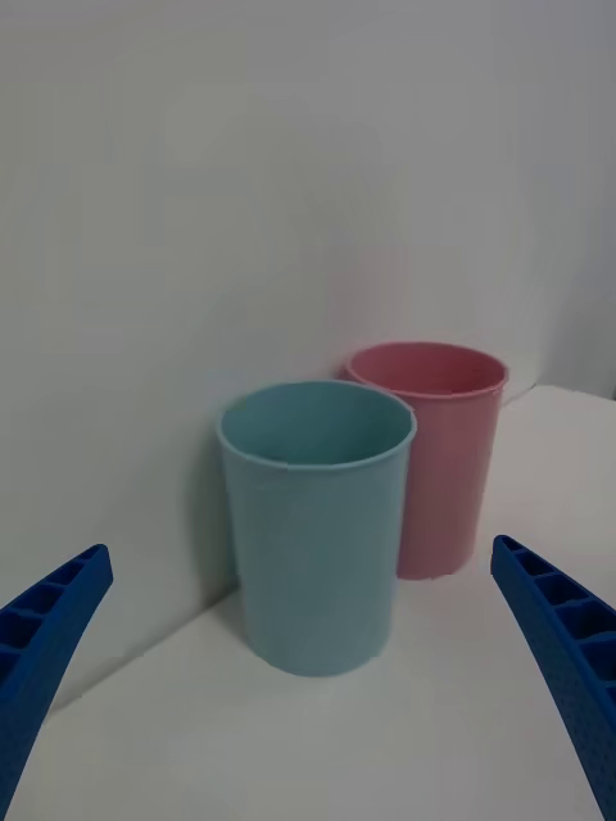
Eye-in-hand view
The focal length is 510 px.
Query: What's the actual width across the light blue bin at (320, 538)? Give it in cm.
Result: roughly 14.3 cm
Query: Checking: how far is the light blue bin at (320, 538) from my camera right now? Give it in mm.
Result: The depth is 382 mm.
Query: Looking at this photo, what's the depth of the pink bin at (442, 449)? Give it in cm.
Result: Somewhere near 48.0 cm.
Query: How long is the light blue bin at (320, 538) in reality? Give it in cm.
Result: Around 26.6 cm long.
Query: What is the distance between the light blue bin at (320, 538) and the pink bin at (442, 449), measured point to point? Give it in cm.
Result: Best guess: 16.6 cm.
